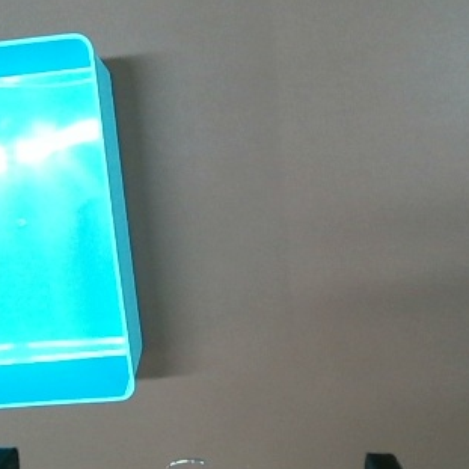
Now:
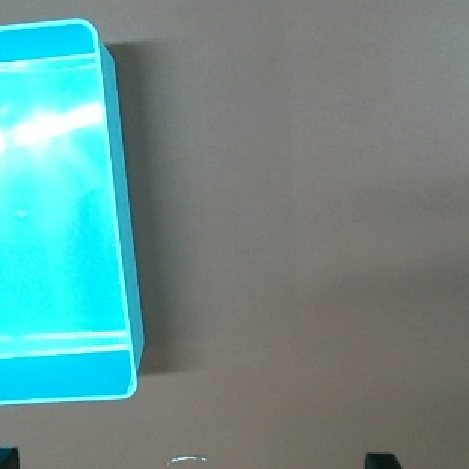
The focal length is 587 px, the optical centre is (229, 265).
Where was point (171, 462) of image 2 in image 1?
[170, 465]
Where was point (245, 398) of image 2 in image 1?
[241, 401]
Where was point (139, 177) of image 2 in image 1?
[135, 186]
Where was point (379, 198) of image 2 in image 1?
[369, 203]
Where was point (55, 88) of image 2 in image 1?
[53, 101]
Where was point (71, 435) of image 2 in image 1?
[72, 439]
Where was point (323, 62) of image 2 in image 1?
[312, 73]
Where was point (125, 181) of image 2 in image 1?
[122, 190]
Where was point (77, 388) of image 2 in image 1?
[77, 391]
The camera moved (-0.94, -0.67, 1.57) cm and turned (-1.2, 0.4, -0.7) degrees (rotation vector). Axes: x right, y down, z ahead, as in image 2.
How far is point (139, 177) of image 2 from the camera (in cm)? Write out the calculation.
Same point in image 1: (135, 186)
Lens distortion: small
Without the rotation = (135, 186) rotated by (1.2, -0.4, 0.7) degrees = (132, 172)
Shift in x = 132 − 139 = -7 px, too small to triangulate
Depth ≈ 57.7 cm
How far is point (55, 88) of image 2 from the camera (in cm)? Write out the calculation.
Same point in image 1: (53, 101)
Lens distortion: small
Without the rotation = (53, 101) rotated by (1.2, -0.4, 0.7) degrees = (50, 85)
Shift in x = 50 − 55 = -5 px, too small to triangulate
Depth ≈ 56.3 cm
